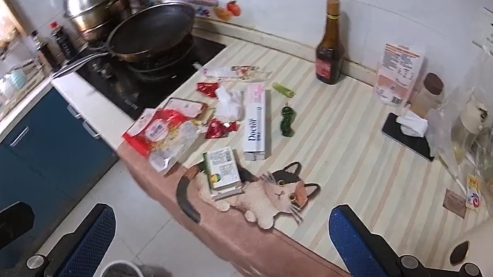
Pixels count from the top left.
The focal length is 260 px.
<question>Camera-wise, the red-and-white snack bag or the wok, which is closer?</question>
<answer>red-and-white snack bag</answer>
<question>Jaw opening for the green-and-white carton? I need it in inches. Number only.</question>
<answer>2.6</answer>
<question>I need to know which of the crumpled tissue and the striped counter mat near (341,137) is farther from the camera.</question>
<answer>crumpled tissue</answer>
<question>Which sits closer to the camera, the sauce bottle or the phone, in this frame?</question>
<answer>phone</answer>
